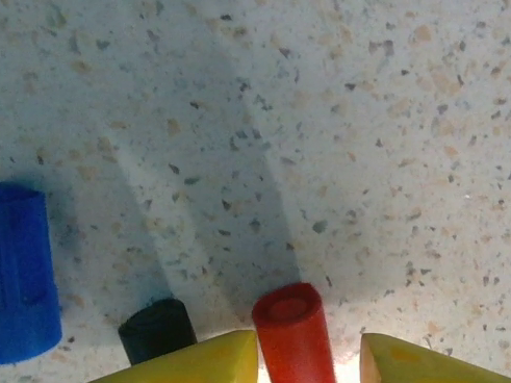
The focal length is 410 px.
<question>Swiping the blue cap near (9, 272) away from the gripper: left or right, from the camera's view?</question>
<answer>Left.</answer>
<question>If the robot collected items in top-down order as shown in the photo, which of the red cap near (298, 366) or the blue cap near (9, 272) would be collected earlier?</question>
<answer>The blue cap.</answer>
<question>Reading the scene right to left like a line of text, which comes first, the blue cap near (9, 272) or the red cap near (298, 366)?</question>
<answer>The red cap.</answer>
